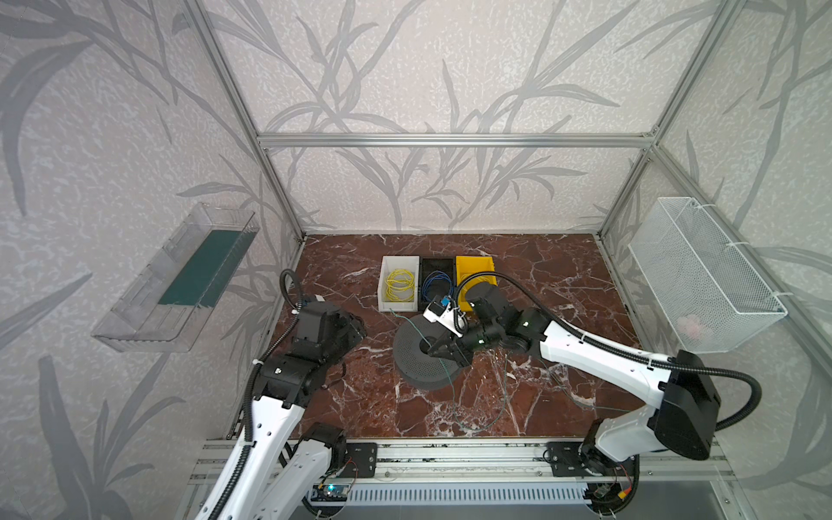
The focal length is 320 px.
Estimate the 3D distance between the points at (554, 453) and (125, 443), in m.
0.879
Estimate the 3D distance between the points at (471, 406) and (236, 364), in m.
0.670
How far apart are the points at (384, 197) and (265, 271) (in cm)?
47.0
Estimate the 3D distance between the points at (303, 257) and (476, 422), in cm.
81.2
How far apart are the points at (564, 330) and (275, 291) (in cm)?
97.2
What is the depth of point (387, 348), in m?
0.937
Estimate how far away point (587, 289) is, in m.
1.079
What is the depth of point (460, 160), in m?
1.047
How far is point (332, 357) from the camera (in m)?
0.574
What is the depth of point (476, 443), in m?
0.790
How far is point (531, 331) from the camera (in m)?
0.554
